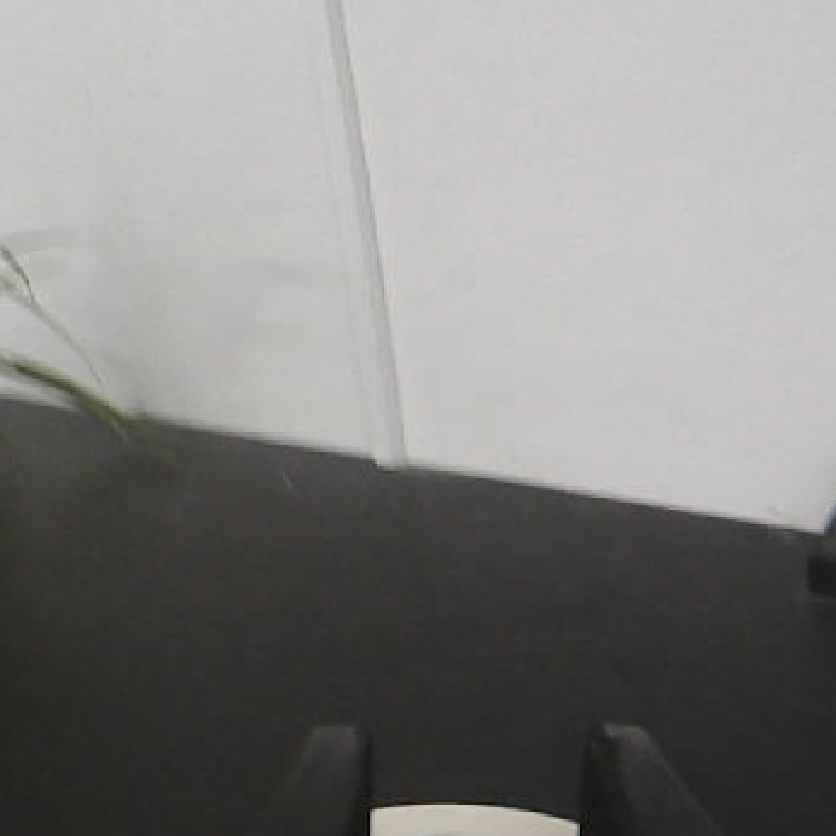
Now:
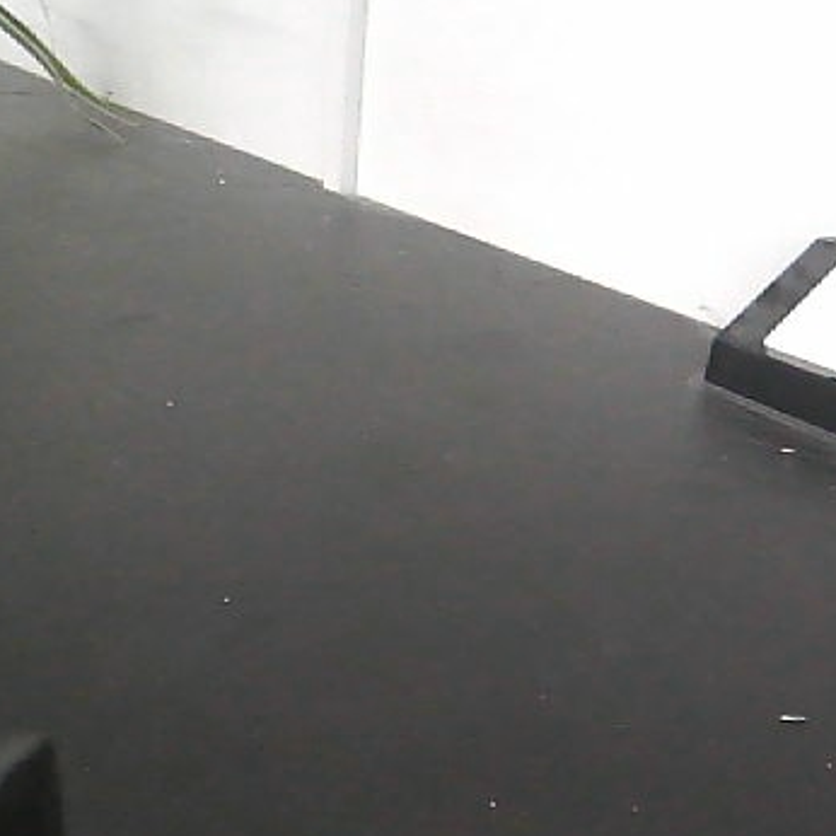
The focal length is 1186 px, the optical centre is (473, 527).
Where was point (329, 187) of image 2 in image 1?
[381, 461]
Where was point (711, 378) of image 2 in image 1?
[815, 589]
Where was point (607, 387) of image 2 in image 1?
[728, 625]
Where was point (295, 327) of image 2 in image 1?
[428, 632]
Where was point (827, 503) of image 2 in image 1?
out of view
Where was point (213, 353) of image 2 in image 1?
[372, 683]
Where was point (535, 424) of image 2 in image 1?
[684, 684]
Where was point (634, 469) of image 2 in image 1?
[794, 713]
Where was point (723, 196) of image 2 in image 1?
[768, 415]
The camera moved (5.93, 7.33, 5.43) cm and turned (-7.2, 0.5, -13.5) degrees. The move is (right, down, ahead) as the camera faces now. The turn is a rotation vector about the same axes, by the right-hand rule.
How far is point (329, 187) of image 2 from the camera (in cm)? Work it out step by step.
Same point in image 1: (381, 461)
Lens distortion: small
Without the rotation = (381, 461) rotated by (7.2, -0.5, 13.5) degrees = (405, 290)
Shift in y = 290 − 187 = 103 px
Pixels from centre = 290 − 527 = -237 px
Depth = (focal length × move down − pixels from centre × move ahead) ÷ shift = (1186 × 7.33 − (-237) × 5.43) ÷ 103 = (8693.38 − (-1286.91)) ÷ 103 = 9980.29 ÷ 103 = 96.9 cm
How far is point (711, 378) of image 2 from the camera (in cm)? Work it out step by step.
Same point in image 1: (815, 589)
Lens distortion: small
Without the rotation = (815, 589) rotated by (7.2, -0.5, 13.5) degrees = (797, 518)
Shift in y = 518 − 378 = 140 px
Pixels from centre = 518 − 527 = -9 px
Depth = (focal length × move down − pixels from centre × move ahead) ÷ shift = (1186 × 7.33 − (-9) × 5.43) ÷ 140 = (8693.38 − (-48.87)) ÷ 140 = 8742.25 ÷ 140 = 62.4 cm
